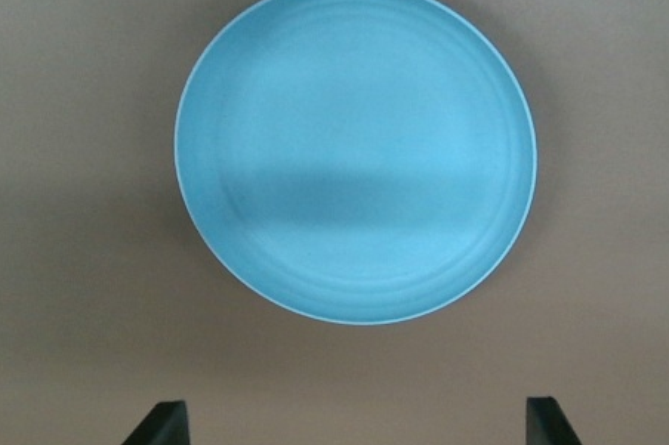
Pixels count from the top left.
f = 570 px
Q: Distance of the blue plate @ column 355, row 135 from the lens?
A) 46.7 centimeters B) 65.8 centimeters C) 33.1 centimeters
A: C
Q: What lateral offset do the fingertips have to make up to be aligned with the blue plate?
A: left: 1.1 centimeters
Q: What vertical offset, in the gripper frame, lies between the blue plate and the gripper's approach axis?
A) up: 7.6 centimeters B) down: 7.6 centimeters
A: A
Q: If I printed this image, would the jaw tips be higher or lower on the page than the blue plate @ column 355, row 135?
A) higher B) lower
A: B
